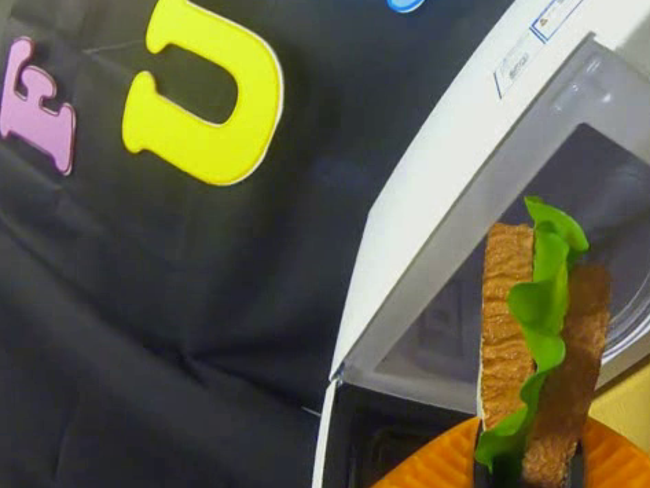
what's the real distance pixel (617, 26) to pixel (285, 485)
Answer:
Approx. 100.4cm.
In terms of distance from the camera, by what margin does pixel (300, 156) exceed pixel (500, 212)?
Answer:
Approx. 44.6cm.
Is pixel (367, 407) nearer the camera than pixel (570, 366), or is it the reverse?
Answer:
Pixel (570, 366).
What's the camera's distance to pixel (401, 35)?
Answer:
Approx. 51.8cm.
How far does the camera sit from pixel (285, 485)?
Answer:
Approx. 82.6cm.
